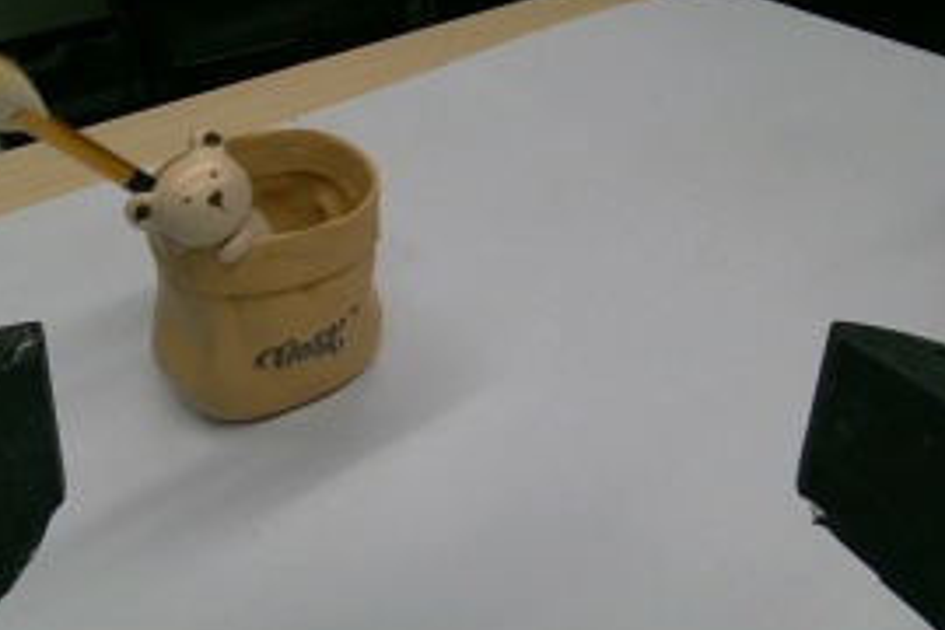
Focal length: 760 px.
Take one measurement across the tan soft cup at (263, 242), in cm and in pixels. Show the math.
Real span ≈ 10.0 cm
Endpoints: (260, 135), (268, 414)
Span in pixels = √((268 − 260)² + (414 − 135)²) = 279 px
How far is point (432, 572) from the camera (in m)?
0.232
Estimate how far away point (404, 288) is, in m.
0.328
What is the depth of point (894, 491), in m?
0.079
